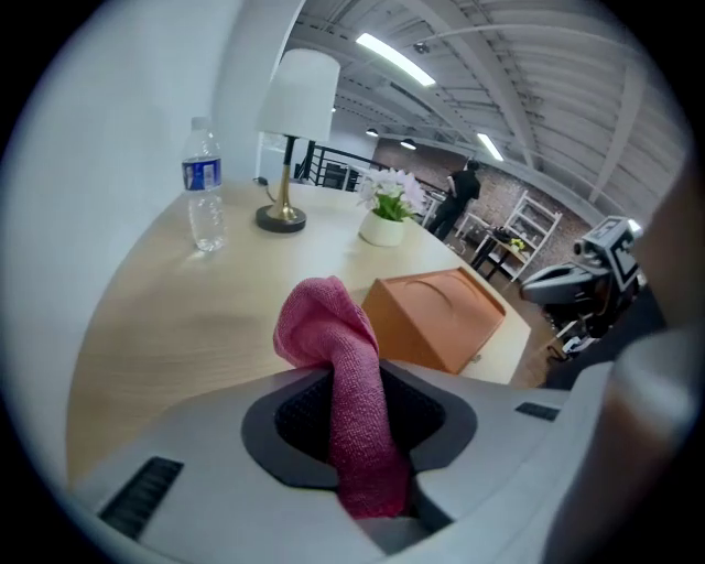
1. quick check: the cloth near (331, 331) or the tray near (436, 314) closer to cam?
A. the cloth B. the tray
A.
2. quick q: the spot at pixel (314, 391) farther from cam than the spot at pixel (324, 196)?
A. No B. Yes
A.
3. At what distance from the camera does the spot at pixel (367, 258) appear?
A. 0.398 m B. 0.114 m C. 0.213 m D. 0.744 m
A.
